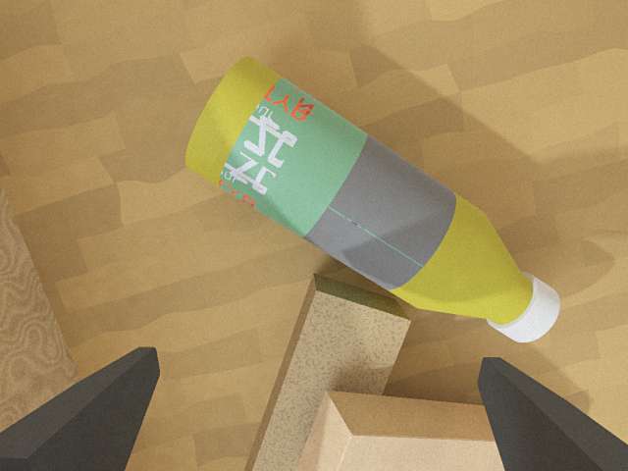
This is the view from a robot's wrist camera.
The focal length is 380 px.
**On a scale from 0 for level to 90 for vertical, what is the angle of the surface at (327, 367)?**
0 degrees

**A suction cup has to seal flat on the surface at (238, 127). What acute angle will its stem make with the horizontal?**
88 degrees

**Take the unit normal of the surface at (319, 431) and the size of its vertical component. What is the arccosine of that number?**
72 degrees

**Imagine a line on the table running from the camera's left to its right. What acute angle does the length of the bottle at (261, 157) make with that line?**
32 degrees

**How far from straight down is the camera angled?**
10 degrees

